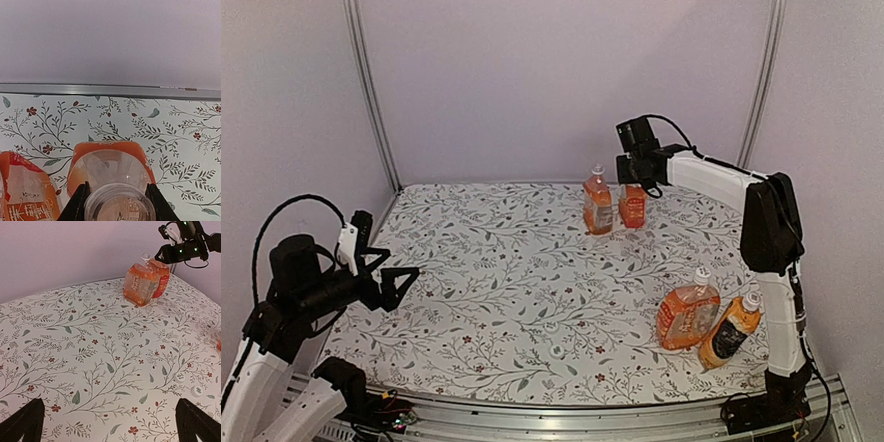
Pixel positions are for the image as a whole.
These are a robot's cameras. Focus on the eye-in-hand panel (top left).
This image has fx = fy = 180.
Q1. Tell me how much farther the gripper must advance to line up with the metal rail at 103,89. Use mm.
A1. About 250 mm along the axis.

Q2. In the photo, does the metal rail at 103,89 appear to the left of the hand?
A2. Yes

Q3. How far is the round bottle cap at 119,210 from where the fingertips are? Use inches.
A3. Roughly 0.6 in.

